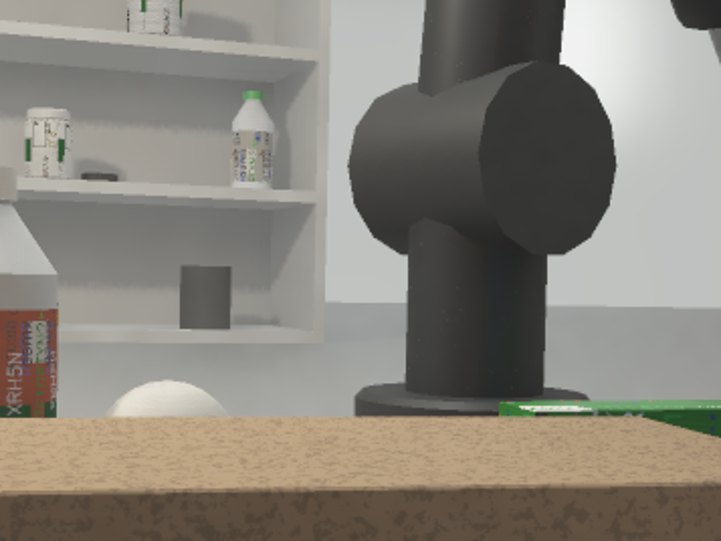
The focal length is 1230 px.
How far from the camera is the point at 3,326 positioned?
47.9cm

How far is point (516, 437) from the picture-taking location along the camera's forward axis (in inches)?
15.07

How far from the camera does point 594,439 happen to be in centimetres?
38.2

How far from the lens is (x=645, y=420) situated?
1.434ft

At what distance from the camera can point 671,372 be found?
4.633ft

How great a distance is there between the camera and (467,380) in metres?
0.676

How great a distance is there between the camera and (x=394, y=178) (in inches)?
27.46
